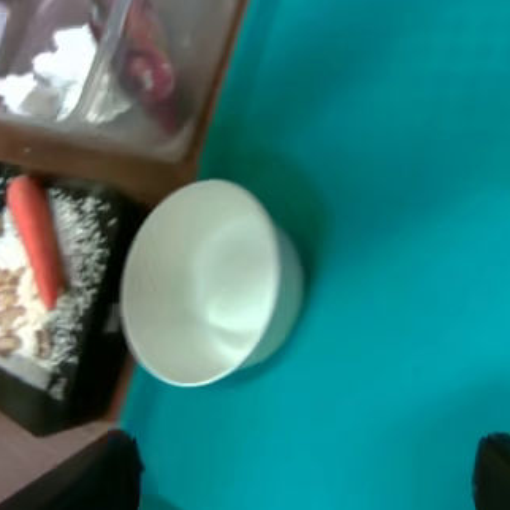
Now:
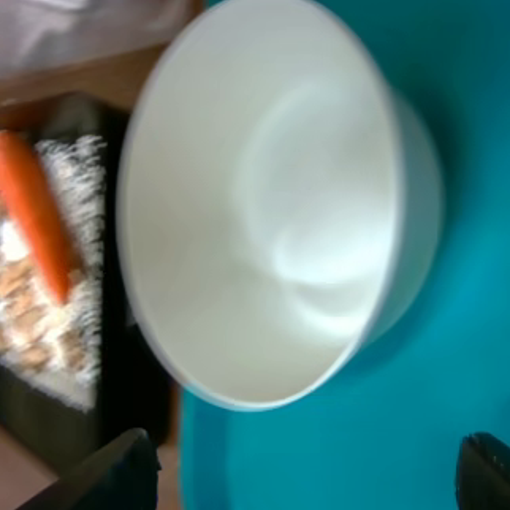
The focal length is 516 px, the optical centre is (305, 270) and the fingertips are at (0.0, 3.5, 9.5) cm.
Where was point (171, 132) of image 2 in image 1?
[162, 234]
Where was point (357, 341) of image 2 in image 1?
[241, 362]
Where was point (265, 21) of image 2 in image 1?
[223, 193]
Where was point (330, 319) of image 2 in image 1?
[229, 349]
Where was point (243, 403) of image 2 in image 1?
[176, 379]
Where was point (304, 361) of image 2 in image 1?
[211, 367]
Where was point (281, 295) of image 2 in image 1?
[205, 331]
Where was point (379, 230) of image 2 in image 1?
[263, 307]
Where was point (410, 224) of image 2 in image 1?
[278, 307]
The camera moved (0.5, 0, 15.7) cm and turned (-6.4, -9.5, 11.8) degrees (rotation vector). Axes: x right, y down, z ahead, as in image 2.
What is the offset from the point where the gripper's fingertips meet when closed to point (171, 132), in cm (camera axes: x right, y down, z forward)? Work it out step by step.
In image 1: (162, 234)
Lens distortion: small
Without the rotation = (162, 234) rotated by (6.4, 9.5, -11.8) degrees = (239, 199)
Parallax in x = 239 - 171 = 68 px
Pixels from centre = 239 - 305 = -66 px
Depth = (focal length · move right - pixels from centre · move ahead) / parallax = (516 · 0.5 - (-66) · 15.7) / 68 = (258 - (-1036.2)) / 68 = 1294.2 / 68 = 19.0 cm
Right of the camera = (x - centre x) · depth / focal length = (171 - 305) · 19.0 / 516 = -4.9 cm
Down from the camera = (y - centre y) · depth / focal length = (132 - 270) · 19.0 / 516 = -5.1 cm
Offset = (right, down, depth) - fingertips = (-4.9, -5.1, 19.0) - (0.0, 3.5, 9.5) = (-4.9, -8.6, 9.5) cm
Would closing now pinch that exact spot? no
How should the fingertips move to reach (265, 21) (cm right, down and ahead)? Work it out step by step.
In image 1: (223, 193)
Lens distortion: small
Without the rotation = (223, 193) rotated by (6.4, 9.5, -11.8) degrees = (288, 145)
Parallax in y = 145 - 21 = 124 px
Pixels from centre = 145 - 270 = -125 px
Depth = (focal length · move down - pixels from centre · move ahead) / parallax = (516 · 0 - (-125) · 15.7) / 124 = (0 - (-1962.5)) / 124 = 1962.5 / 124 = 15.8 cm
Right of the camera = (x - centre x) · depth / focal length = (265 - 305) · 15.8 / 516 = -1.2 cm
Down from the camera = (y - centre y) · depth / focal length = (21 - 270) · 15.8 / 516 = -7.6 cm
Offset = (right, down, depth) - fingertips = (-1.2, -7.6, 15.8) - (0.0, 3.5, 9.5) = (-1.2, -11.1, 6.3) cm
Would closing now pinch that exact spot? no
